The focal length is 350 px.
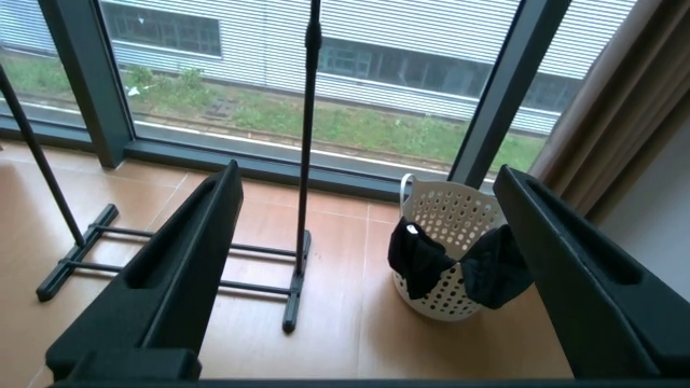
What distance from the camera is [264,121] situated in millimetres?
1095
